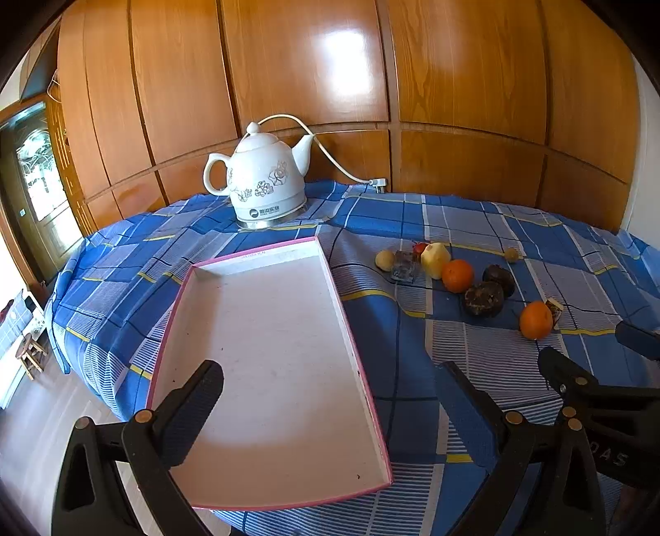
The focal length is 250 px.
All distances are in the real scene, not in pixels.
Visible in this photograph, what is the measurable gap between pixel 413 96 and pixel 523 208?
1.172 feet

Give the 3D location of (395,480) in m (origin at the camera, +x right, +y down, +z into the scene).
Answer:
(0.047, 0.136, 0.136)

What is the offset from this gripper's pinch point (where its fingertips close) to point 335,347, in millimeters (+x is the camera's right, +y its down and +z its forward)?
(7, 20, 100)

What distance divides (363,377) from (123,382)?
0.279 meters

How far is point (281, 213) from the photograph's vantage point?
45.1 centimetres

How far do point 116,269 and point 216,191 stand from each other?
0.313 m

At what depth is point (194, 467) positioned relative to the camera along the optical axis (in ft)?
0.478

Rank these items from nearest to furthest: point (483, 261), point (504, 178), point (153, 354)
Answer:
point (153, 354), point (483, 261), point (504, 178)

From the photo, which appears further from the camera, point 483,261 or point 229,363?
point 483,261

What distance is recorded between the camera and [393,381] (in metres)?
0.195

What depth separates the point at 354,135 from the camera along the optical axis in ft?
1.623

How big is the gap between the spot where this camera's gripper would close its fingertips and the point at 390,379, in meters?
0.094

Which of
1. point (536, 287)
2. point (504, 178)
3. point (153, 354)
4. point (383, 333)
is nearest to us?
point (383, 333)

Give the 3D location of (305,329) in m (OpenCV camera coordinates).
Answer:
(-0.023, 0.042, 0.251)

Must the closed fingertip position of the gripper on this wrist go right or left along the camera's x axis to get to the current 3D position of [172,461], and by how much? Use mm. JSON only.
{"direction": "left", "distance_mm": 49}

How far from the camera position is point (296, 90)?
0.445 meters

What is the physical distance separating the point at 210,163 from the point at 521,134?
0.674 metres

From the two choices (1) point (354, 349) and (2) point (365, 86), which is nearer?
(1) point (354, 349)

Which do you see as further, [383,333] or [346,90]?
[346,90]

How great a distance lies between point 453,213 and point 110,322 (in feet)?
2.072

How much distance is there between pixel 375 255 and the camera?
0.343 metres

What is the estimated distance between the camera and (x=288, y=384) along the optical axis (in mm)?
206

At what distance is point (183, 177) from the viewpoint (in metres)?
0.662

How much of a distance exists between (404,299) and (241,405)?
0.201 meters

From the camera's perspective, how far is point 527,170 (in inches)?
16.15

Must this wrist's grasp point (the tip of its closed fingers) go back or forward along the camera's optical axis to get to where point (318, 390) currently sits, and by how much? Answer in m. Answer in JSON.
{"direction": "forward", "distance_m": 0.068}

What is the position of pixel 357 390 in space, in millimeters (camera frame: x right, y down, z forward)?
(24, 83, 193)
